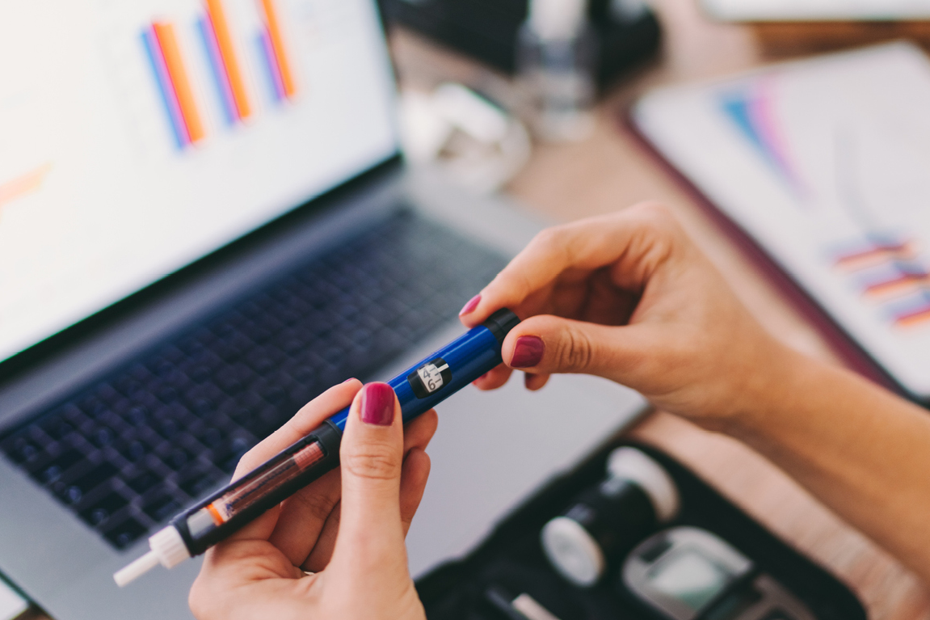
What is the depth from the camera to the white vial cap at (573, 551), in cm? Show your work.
Opposite edges: (548, 522), (597, 581)
Physical size parallel to the image plane ≈ 4.8 cm
Apparent size = sqrt((597 - 548)^2 + (581 - 522)^2) = 77 px
Focal length ≈ 780 px
Distance = focal length * physical size / apparent size = 780 * 4.8 / 77 = 48.6 cm
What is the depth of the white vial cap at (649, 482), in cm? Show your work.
Opposite edges: (613, 450), (678, 509)
Physical size parallel to the image plane ≈ 5.8 cm
Apparent size = sqrt((678 - 613)^2 + (509 - 450)^2) = 88 px
Distance = focal length * physical size / apparent size = 780 * 5.8 / 88 = 51.4 cm
